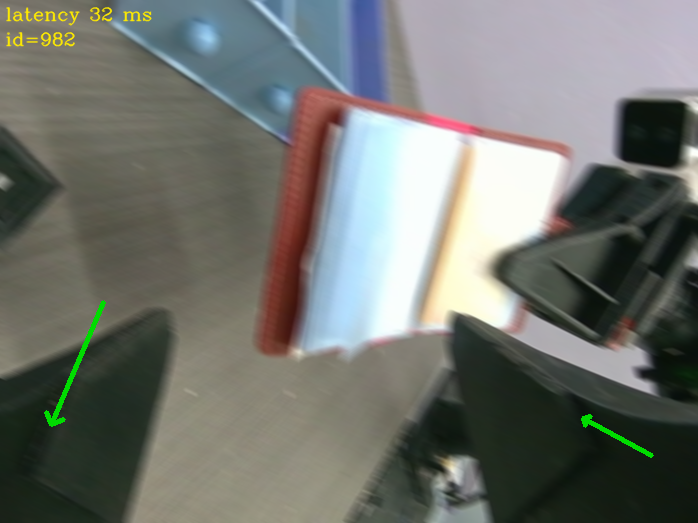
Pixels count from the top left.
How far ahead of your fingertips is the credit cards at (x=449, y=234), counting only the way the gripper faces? 62 millimetres forward.
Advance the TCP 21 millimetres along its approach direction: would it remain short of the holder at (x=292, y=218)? yes
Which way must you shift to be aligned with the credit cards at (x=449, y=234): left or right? Pretty sure it's right.
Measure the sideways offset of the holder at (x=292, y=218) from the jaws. That's 6 millimetres to the left.
